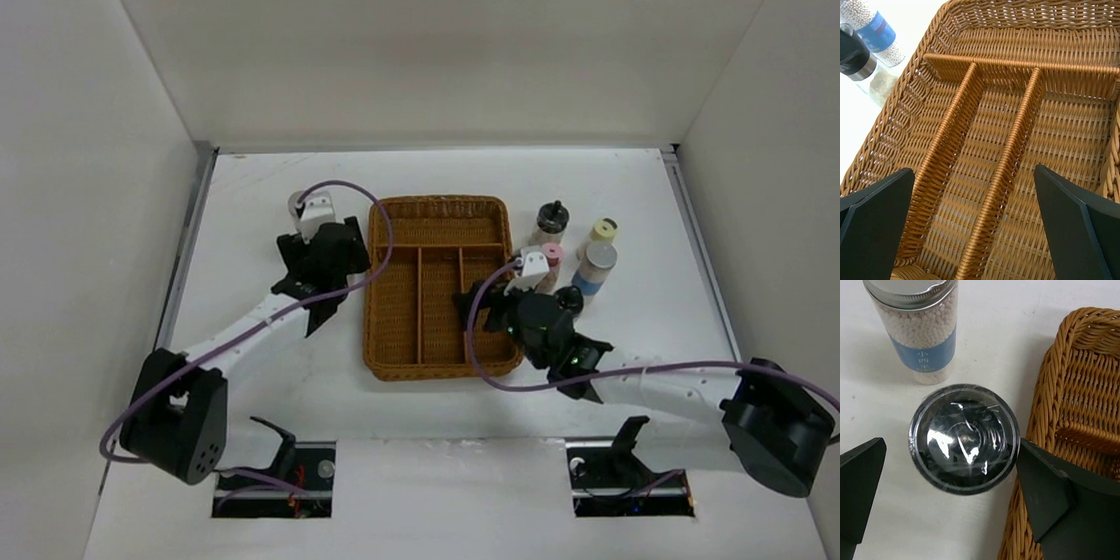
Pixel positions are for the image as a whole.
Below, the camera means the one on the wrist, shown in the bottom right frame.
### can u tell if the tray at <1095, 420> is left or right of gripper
Right.

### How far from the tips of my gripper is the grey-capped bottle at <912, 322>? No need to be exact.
About 80 mm.

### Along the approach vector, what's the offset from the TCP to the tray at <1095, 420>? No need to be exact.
About 83 mm.

